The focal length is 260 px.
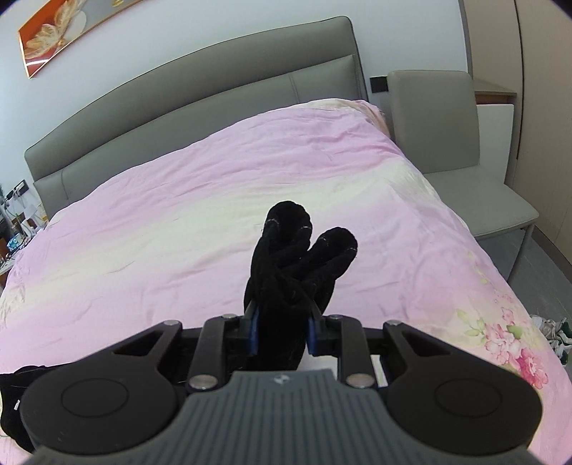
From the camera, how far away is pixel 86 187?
3.788 ft

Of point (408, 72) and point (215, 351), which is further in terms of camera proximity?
point (408, 72)

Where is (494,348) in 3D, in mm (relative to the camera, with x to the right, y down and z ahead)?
(307, 150, 268)

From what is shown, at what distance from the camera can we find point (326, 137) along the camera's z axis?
2.600 ft

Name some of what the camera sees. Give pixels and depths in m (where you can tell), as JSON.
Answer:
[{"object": "pink quilt", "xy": [214, 214], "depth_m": 0.660}, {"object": "grey padded headboard", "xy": [178, 107], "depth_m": 1.047}, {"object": "grey chair", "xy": [447, 143], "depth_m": 0.840}, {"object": "black cloth", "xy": [14, 404]}, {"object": "pants", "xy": [293, 257], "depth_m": 0.141}, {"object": "cluttered bedside table", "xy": [14, 221]}]

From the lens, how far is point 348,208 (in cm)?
56.3

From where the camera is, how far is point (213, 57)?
93.3cm

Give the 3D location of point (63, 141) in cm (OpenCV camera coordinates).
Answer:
(-123.6, -58.7, 106.7)

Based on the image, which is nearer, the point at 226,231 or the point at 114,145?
the point at 226,231

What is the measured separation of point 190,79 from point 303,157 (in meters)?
0.71

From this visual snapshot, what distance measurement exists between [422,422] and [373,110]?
43.84 inches

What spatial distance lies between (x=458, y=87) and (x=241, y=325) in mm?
1140

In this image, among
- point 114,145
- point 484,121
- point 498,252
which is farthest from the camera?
point 114,145

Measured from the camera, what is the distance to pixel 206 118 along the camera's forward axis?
1042mm

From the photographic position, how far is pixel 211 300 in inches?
19.07

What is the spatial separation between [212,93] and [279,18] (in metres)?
0.48

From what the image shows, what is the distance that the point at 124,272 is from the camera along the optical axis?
0.61 meters

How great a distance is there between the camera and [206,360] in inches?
2.66
